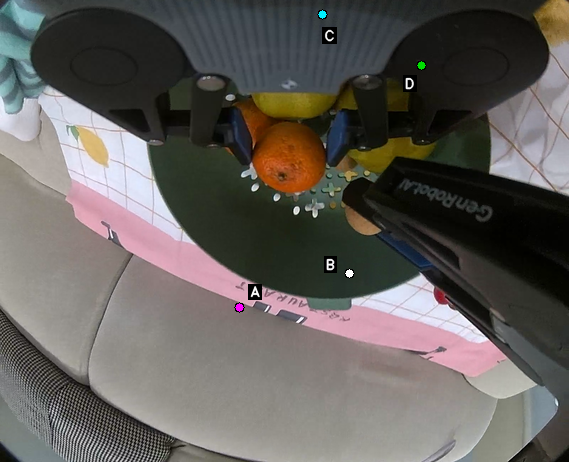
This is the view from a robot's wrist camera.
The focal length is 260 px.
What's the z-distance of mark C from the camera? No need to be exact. 0.03 m.
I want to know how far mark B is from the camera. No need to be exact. 0.19 m.
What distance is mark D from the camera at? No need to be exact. 0.05 m.
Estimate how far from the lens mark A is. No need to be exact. 0.41 m.
